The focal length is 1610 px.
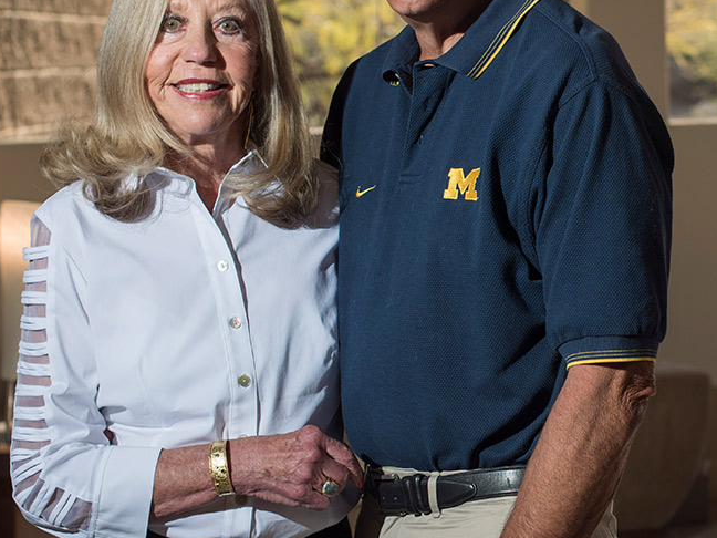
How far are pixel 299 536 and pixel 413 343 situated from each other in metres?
0.27

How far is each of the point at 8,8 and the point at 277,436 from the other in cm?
344

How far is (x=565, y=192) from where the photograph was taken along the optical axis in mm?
1756

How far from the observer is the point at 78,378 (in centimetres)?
191

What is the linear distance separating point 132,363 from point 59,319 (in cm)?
10

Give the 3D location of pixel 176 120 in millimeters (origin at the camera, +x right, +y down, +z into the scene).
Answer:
(-212, -176, 1933)

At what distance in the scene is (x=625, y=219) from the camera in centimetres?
174

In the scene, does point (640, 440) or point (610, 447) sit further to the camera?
point (640, 440)

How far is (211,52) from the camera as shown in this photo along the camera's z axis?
75.4 inches

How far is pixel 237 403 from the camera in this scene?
6.20 feet

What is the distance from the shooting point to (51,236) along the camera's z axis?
1918 millimetres

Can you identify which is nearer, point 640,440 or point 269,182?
point 269,182

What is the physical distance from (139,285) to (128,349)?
74 mm

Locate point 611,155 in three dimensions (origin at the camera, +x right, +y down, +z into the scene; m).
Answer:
(0.28, -0.12, 1.75)

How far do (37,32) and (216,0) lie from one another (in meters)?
3.38

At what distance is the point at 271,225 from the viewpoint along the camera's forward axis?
1955 mm

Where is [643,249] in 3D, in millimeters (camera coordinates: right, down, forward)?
(312, -21, 1744)

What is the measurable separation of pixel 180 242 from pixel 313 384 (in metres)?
0.23

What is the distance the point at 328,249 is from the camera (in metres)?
1.99

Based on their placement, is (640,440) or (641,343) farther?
(640,440)

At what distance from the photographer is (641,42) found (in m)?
6.00
